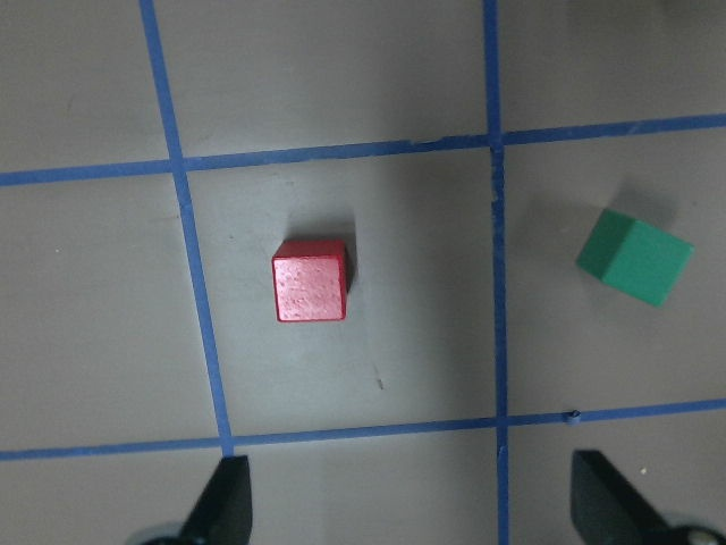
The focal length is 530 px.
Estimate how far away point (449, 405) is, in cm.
45.3
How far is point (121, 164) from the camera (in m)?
0.393
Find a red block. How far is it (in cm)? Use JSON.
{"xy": [309, 267], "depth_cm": 36.6}
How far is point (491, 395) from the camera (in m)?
0.451
